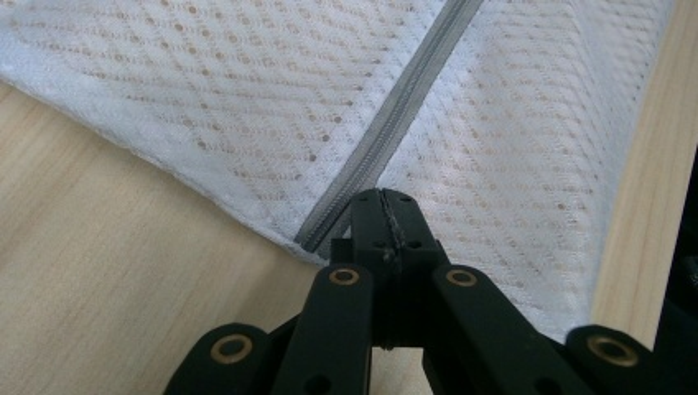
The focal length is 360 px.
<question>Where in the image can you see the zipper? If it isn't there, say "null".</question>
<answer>(395, 116)</answer>
